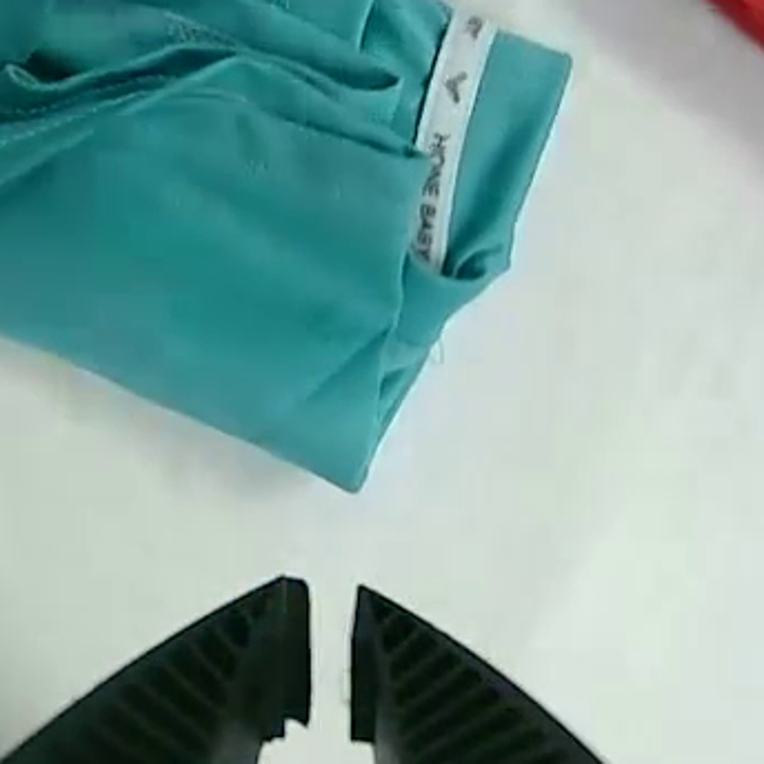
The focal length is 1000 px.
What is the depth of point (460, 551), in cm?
25.6
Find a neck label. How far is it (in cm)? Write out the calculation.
Location: (451, 105)
Opposite edges: (417, 256), (471, 15)
Apparent span = sqrt((471 - 417)^2 + (256 - 15)^2) = 247 px
Real span ≈ 5.5 cm
Distance from the camera = focal length * real span / apparent span = 1000 * 5.5 / 247 = 22.3 cm
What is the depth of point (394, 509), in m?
0.25
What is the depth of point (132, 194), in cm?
22.0
